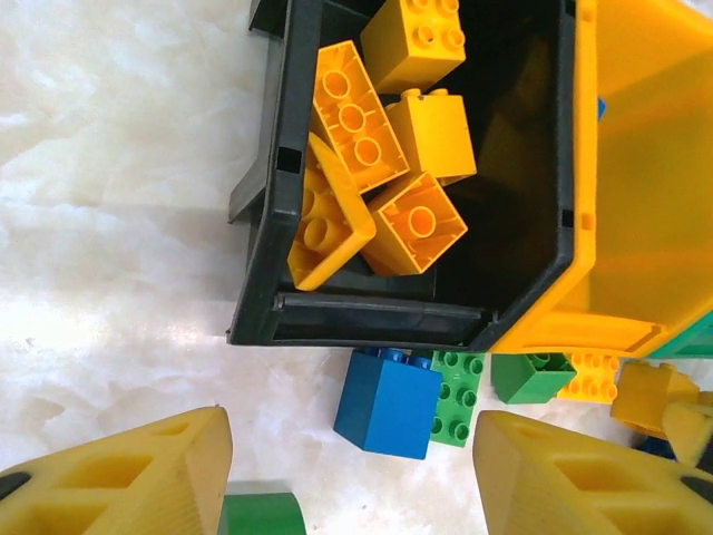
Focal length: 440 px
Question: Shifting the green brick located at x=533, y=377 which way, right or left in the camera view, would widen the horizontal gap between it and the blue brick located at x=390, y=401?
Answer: right

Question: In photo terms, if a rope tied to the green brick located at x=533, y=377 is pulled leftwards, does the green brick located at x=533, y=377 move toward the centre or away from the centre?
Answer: toward the centre

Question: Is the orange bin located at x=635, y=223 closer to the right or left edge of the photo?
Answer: right

